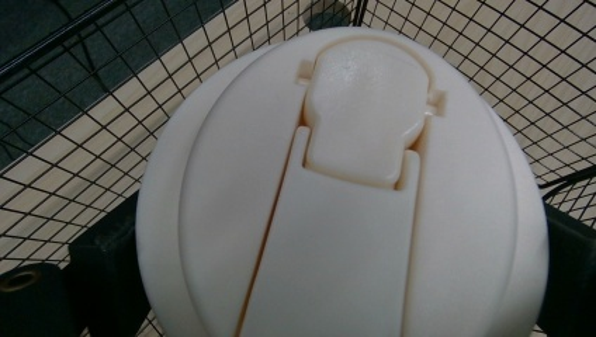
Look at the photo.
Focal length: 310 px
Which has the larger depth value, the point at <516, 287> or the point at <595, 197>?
the point at <595, 197>
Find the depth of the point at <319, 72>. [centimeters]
7.4 cm
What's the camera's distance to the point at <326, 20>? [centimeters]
30.9 cm
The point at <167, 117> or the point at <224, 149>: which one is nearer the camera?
the point at <224, 149>
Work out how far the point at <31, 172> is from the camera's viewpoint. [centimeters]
25.4 cm
